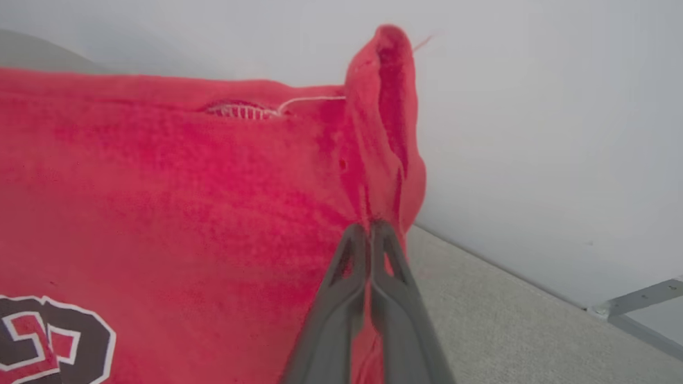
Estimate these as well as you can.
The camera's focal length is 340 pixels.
Say the depth of the spot at pixel column 618, row 206. Use cm. Round it.
36 centimetres

distance camera the spot at pixel column 661, row 25
Use cm. Round it.
23 centimetres

How far does the spot at pixel column 616, row 346 lie from the point of view of this shot? Use cm. Round it.
31 centimetres

